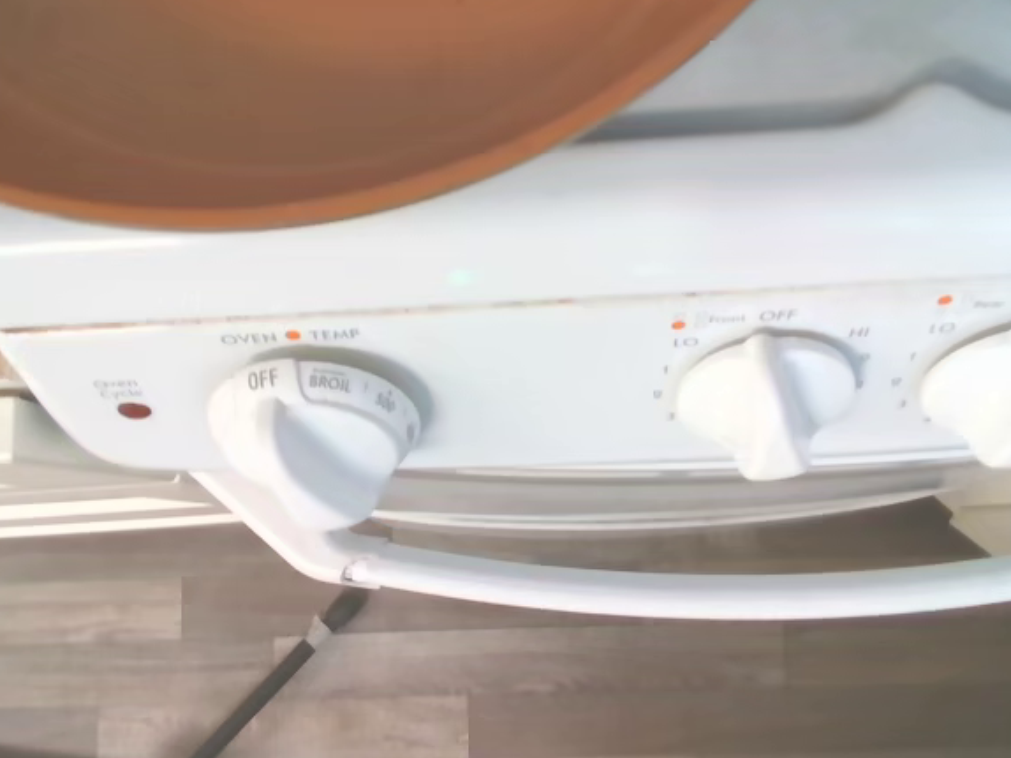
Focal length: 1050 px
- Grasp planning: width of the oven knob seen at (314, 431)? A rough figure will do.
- Roughly 55 millimetres
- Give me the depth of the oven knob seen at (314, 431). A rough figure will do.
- Roughly 292 millimetres
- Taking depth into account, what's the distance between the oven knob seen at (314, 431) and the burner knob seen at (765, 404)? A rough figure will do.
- Roughly 123 millimetres
